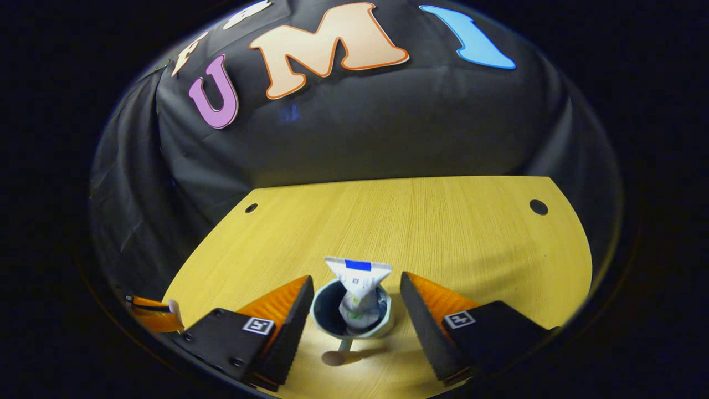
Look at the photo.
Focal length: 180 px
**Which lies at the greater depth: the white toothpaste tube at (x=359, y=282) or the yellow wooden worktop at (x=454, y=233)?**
the yellow wooden worktop

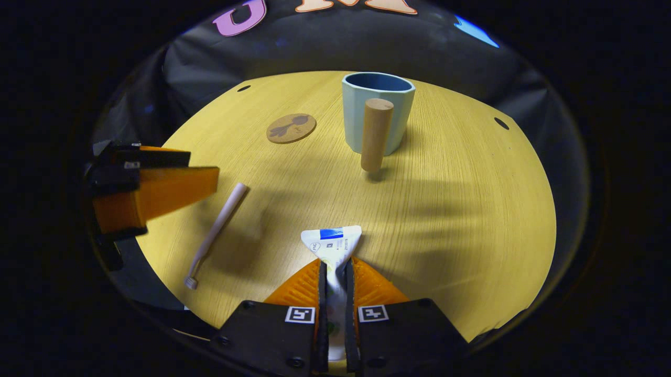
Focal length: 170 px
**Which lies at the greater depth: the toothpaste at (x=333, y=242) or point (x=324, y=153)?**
point (x=324, y=153)

